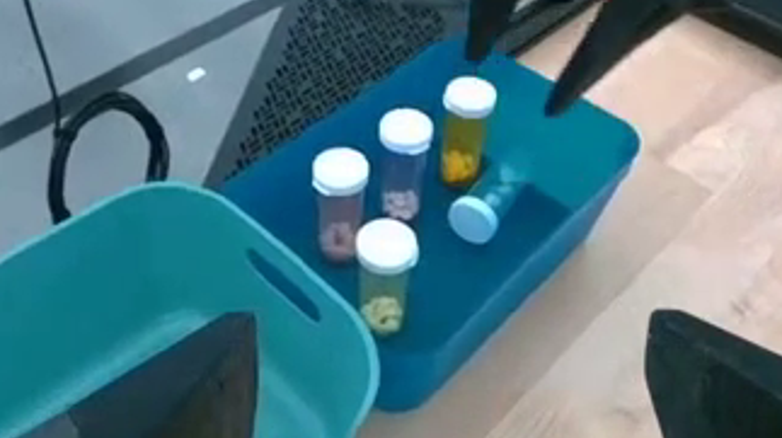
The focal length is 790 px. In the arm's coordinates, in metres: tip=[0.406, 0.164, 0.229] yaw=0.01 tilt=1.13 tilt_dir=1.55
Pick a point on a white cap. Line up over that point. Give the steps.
White cap: at (388, 240)
Spot straight below the gripper: below the picture
Gap right in the picture ≈ 0.002 m
Gap up in the picture ≈ 0.166 m
Picture right, in the arm's axes = (cos(yaw), sin(yaw)) = (cos(0.01), sin(0.01)) = (1.000, 0.010)
Picture up, in the arm's axes = (-sin(yaw), cos(yaw)) = (-0.010, 1.000)
Move = gap right · picture right + gap up · picture up = 0.002 · (1.000, 0.010) + 0.166 · (-0.010, 1.000) = (0.000, 0.166) m
Goal = tip + move = (0.406, 0.164) + (0.000, 0.166) = (0.406, 0.330) m
Length of the move = √(0.000² + 0.166²) = 0.166 m
Already lined up (within 0.02 m)? 0.166 ≥ 0.02, so no
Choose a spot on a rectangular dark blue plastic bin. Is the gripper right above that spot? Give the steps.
Rectangular dark blue plastic bin: at (577, 148)
Spot straight below the gripper: below the picture
Gap right in the picture ≈ 0.104 m
Gap up in the picture ≈ 0.255 m
Picture right, in the arm's axes = (cos(yaw), sin(yaw)) = (cos(0.01), sin(0.01)) = (1.000, 0.010)
Picture up, in the arm's axes = (-sin(yaw), cos(yaw)) = (-0.010, 1.000)
Move = gap right · picture right + gap up · picture up = 0.104 · (1.000, 0.010) + 0.255 · (-0.010, 1.000) = (0.101, 0.256) m
Goal = tip + move = (0.406, 0.164) + (0.101, 0.256) = (0.507, 0.420) m
Length of the move = √(0.101² + 0.256²) = 0.275 m
Lined up (within 0.02 m)? 0.275 ≥ 0.02, so no
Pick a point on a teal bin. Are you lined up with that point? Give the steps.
Teal bin: at (163, 262)
Spot straight below the gripper: below the picture
Gap right in the picture ≈ -0.099 m
Gap up in the picture ≈ 0.170 m
Picture right, in the arm's axes = (cos(yaw), sin(yaw)) = (cos(0.01), sin(0.01)) = (1.000, 0.010)
Picture up, in the arm's axes = (-sin(yaw), cos(yaw)) = (-0.010, 1.000)
Move = gap right · picture right + gap up · picture up = -0.099 · (1.000, 0.010) + 0.170 · (-0.010, 1.000) = (-0.101, 0.169) m
Goal = tip + move = (0.406, 0.164) + (-0.101, 0.169) = (0.305, 0.333) m
Length of the move = √((-0.101)² + 0.169²) = 0.197 m
Lined up (within 0.02 m)? 0.197 ≥ 0.02, so no
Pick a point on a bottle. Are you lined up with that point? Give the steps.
Bottle: at (340, 170)
Spot straight below the gripper: below the picture
Gap right in the picture ≈ -0.021 m
Gap up in the picture ≈ 0.208 m
Picture right, in the arm's axes = (cos(yaw), sin(yaw)) = (cos(0.01), sin(0.01)) = (1.000, 0.010)
Picture up, in the arm's axes = (-sin(yaw), cos(yaw)) = (-0.010, 1.000)
Move = gap right · picture right + gap up · picture up = -0.021 · (1.000, 0.010) + 0.208 · (-0.010, 1.000) = (-0.023, 0.208) m
Goal = tip + move = (0.406, 0.164) + (-0.023, 0.208) = (0.383, 0.372) m
Length of the move = √((-0.023)² + 0.208²) = 0.209 m
Lined up (within 0.02 m)? 0.209 ≥ 0.02, so no
